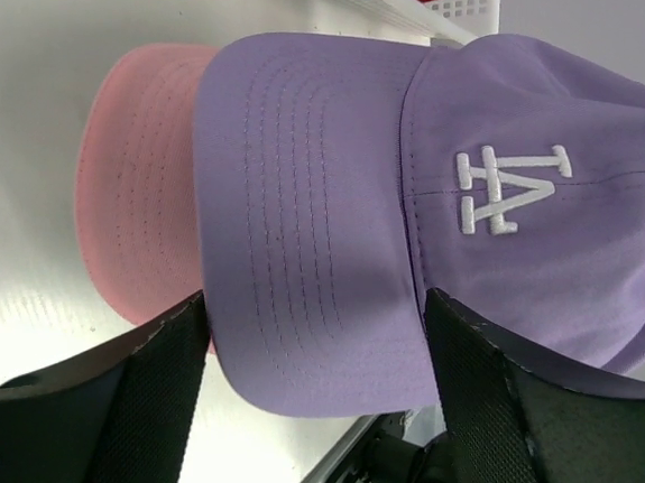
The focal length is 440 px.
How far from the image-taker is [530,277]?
15.2 cm

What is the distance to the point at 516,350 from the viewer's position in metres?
0.09

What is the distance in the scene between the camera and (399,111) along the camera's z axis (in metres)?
0.16

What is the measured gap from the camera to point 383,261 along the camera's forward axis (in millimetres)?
145

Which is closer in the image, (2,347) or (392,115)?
(392,115)

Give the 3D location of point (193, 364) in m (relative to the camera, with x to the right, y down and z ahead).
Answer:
(-0.038, 0.036, 0.128)

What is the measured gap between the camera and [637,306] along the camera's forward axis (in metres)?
0.17

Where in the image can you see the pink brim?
(139, 210)

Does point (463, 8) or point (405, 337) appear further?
point (463, 8)

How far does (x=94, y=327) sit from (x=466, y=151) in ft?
0.69

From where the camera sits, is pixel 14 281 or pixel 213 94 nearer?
pixel 213 94

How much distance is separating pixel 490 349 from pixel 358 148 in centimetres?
8.1

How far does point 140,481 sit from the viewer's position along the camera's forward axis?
92mm

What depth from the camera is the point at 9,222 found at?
20.2 cm

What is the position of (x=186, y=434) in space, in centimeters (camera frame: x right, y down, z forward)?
(-3.8, 5.3, 12.1)

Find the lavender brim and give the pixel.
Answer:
[296,221]

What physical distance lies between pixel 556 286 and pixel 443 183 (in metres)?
0.06

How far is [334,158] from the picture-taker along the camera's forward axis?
5.64 inches

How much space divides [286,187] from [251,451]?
0.980 feet
